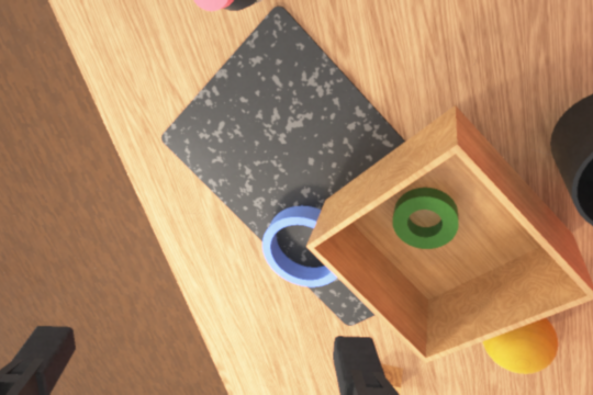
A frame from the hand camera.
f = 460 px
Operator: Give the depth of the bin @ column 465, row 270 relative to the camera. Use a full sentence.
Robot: From the lens, the bin is about 48.2 cm away.
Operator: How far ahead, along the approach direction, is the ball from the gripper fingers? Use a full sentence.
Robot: The axial distance from the jaws to the ball is 25.8 cm.
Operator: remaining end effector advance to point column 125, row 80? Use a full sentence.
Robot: Point column 125, row 80 lies ahead of the gripper tips, along the gripper axis, by 41.9 cm.
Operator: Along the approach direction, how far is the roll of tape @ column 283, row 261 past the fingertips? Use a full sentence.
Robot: Along the tool axis, the roll of tape @ column 283, row 261 sits beyond the tool tip by 38.0 cm.
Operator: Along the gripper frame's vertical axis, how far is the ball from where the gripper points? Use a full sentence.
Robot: In the gripper's frame, the ball's up/down displacement from the approach line is 20.4 cm down.
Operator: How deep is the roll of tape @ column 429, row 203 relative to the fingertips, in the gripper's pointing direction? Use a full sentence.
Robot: The roll of tape @ column 429, row 203 lies ahead of the gripper tips, along the gripper axis, by 30.5 cm.
